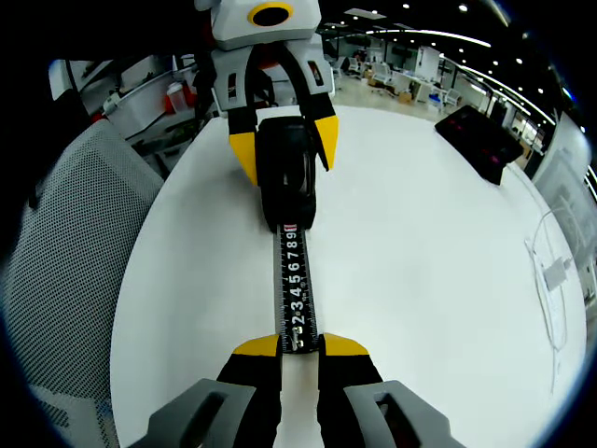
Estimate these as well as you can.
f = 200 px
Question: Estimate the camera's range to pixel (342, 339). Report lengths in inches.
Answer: approximately 3.7 in

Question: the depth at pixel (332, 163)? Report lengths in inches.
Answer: approximately 6.5 in

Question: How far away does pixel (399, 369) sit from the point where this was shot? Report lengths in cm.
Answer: approximately 10.9 cm

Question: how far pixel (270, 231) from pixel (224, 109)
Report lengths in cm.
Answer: approximately 11.8 cm

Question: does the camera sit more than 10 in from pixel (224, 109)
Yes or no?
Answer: no

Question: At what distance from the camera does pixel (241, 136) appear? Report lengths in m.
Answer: approximately 0.142 m

